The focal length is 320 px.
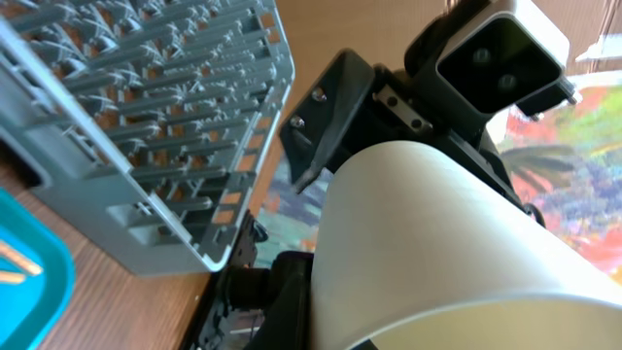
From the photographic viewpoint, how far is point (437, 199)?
8.6 centimetres

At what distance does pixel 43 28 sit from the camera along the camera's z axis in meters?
0.274

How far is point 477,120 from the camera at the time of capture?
0.177m

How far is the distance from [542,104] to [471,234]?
12.3 centimetres

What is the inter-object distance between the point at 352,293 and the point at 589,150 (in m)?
1.119

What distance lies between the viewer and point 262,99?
0.577m

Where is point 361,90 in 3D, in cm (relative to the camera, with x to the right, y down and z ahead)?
(2.4, -4.2, 15.6)

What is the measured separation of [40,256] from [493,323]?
0.334 meters

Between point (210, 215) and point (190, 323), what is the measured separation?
164 mm

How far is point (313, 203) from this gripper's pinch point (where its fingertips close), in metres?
0.981

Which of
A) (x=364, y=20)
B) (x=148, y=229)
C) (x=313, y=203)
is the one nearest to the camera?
(x=148, y=229)

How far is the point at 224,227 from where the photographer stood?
0.398 meters

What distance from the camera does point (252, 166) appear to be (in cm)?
46.5

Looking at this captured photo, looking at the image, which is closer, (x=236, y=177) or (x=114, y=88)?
(x=114, y=88)

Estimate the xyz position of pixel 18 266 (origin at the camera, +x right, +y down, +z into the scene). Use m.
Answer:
(-0.234, 0.073, 0.250)

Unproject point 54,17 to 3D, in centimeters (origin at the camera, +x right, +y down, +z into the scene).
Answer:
(-22.5, -13.9, 27.4)

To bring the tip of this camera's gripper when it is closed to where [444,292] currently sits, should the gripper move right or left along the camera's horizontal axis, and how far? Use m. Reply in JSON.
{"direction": "right", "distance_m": 0.025}

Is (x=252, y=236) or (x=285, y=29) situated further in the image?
(x=285, y=29)

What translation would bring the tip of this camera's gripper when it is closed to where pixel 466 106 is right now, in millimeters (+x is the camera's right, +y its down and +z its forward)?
(86, -72, 78)

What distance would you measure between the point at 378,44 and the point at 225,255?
2.000 ft

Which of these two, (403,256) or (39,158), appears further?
(39,158)

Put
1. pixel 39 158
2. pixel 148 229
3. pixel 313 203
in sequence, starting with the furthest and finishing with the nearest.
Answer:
pixel 313 203
pixel 148 229
pixel 39 158

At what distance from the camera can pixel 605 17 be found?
0.678 meters

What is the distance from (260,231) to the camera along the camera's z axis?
25.75 inches

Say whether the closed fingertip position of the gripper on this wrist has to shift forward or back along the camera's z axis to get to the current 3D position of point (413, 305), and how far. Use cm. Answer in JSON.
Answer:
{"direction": "back", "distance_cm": 3.9}

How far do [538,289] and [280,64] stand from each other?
650 millimetres

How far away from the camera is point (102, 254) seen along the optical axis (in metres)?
0.325
